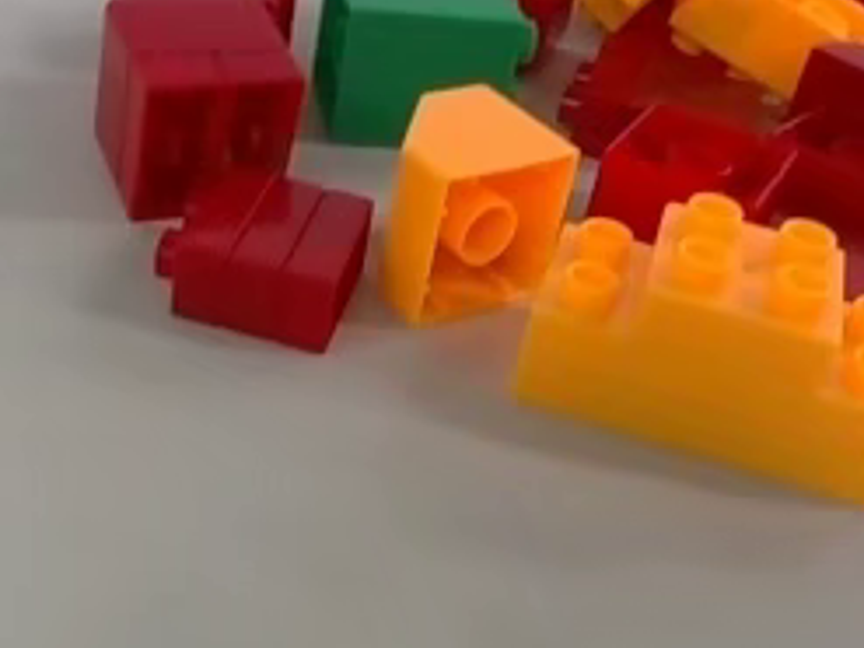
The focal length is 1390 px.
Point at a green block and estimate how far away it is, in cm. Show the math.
Pixel: (407, 29)
Endpoints: (319, 44), (518, 65)
Apparent span = √((518 - 319)² + (65 - 44)²) = 200 px
Actual span ≈ 4.1 cm
Distance = focal length · actual span / apparent span = 1390 · 4.1 / 200 = 28.5 cm
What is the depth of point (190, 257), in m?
0.227
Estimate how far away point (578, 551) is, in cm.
20.1
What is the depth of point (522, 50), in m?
0.284
